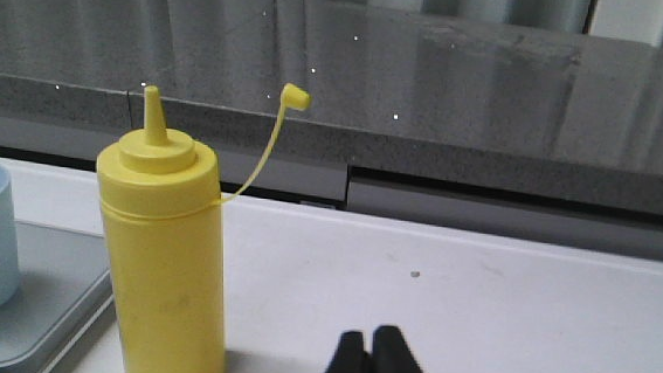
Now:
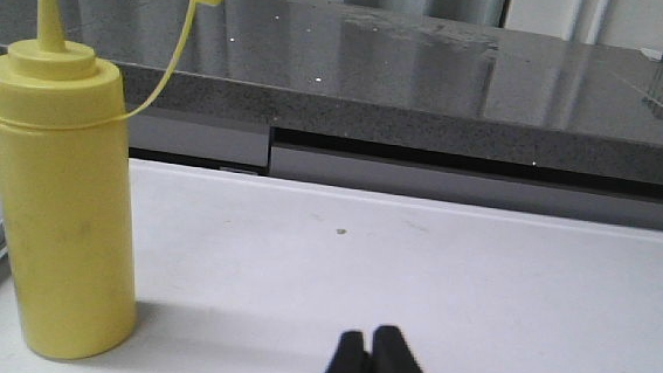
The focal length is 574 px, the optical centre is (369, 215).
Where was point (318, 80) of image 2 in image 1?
[395, 116]
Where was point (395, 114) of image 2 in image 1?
[472, 154]
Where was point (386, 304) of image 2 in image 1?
[457, 358]
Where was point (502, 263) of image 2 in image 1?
[579, 312]
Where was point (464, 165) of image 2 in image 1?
[542, 201]
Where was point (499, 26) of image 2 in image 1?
[584, 31]
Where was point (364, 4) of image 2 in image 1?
[442, 11]
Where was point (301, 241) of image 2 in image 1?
[376, 284]
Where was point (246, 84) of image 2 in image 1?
[326, 126]
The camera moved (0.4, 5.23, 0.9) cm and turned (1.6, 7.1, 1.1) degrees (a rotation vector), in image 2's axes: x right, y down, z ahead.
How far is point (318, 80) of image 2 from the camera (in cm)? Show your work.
Match in image 1: (395, 116)
Lens distortion: small
With the camera's turn undone = (395, 116) rotated by (-1.6, -7.1, -1.1) degrees = (322, 132)
Parallax in y = 132 - 80 = 52 px
Pixels from centre = 132 - 215 = -83 px
Depth = (focal length * move down - pixels from centre * move ahead) / parallax = (574 * 5.23 - (-83) * 0.9) / 52 = (3002.02 - (-74.7)) / 52 = 3076.72 / 52 = 59.2 cm
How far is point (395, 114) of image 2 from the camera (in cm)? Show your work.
Match in image 1: (472, 154)
Lens distortion: small
With the camera's turn undone = (472, 154) rotated by (-1.6, -7.1, -1.1) degrees = (399, 170)
Parallax in y = 170 - 114 = 56 px
Pixels from centre = 170 - 215 = -45 px
Depth = (focal length * move down - pixels from centre * move ahead) / parallax = (574 * 5.23 - (-45) * 0.9) / 56 = (3002.02 - (-40.5)) / 56 = 3042.52 / 56 = 54.3 cm
